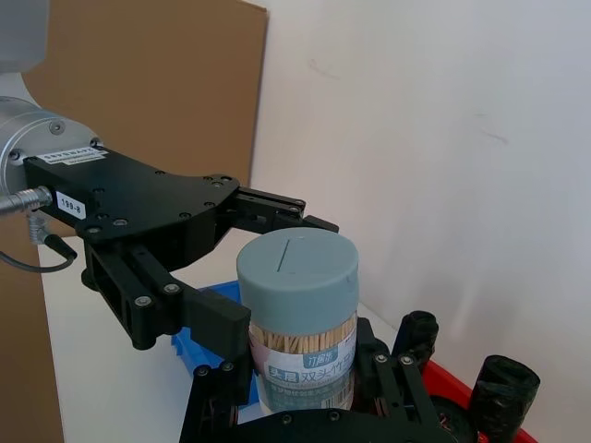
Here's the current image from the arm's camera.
**Guess how far the point at (186,91) is from the lens.
a) 30.7 inches b) 9.8 inches c) 54.3 inches d) 17.3 inches**
a) 30.7 inches

**What is the distance between the camera and the point at (197,329)?
a) 4.6 inches b) 9.0 inches c) 17.7 inches**
a) 4.6 inches

**Depth to the point at (186,148), please.
a) 32.8 inches b) 63.1 inches c) 17.1 inches**
a) 32.8 inches

**Estimate the real-world distance between the point at (129,397) and the point at (197,329).
a) 8.0 inches b) 15.6 inches**
b) 15.6 inches

**Camera-to-point at (429,228) range?
a) 10.1 inches b) 22.0 inches c) 48.1 inches**
b) 22.0 inches

**how far apart the point at (339,33) and the point at (429,228)
a) 8.3 inches b) 15.3 inches c) 28.0 inches d) 51.4 inches**
b) 15.3 inches

**How far into the scene is the point at (129,397), counting from the camera?
a) 42.7 inches b) 26.9 inches c) 16.9 inches d) 67.7 inches**
c) 16.9 inches

